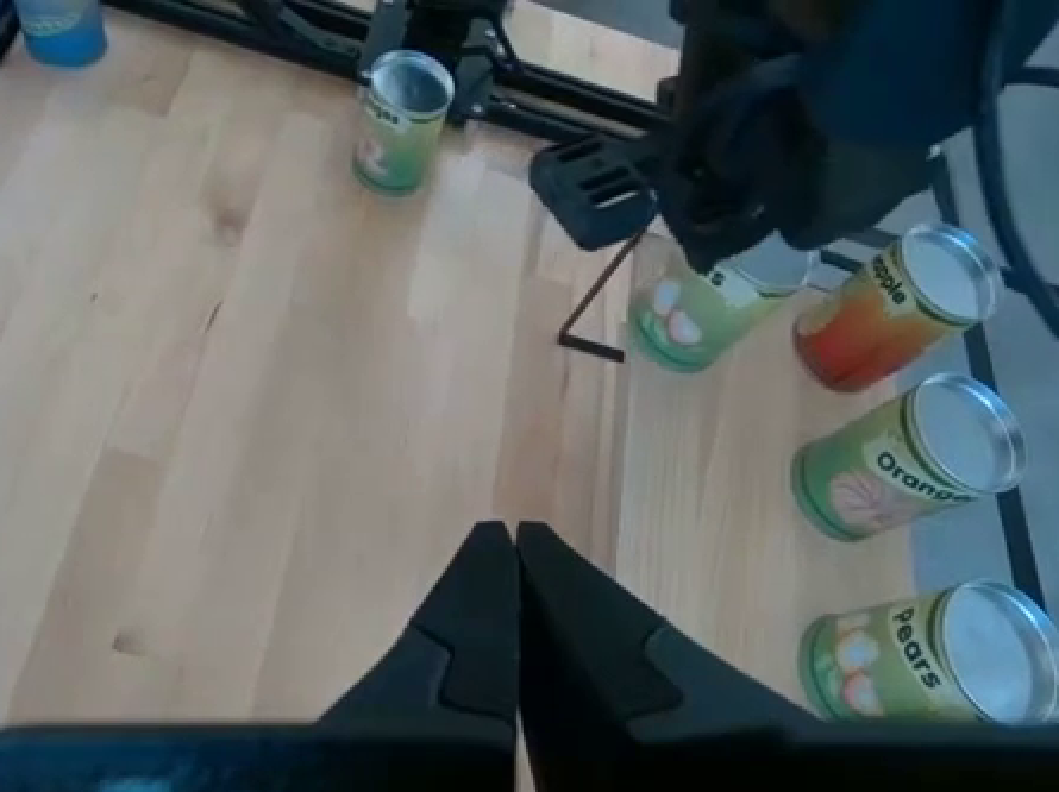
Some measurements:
left or right: which way does the carried can located at (408, 93) go to reach the green can located at (693, 310)? Answer in JSON.
Answer:
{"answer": "right"}
Is the width of the carried can located at (408, 93) over 1 inch? Answer in JSON.
Answer:
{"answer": true}
Up or down in the image: which way must the green can located at (693, 310) move to reach the carried can located at (408, 93)? Answer in JSON.
Answer:
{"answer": "up"}
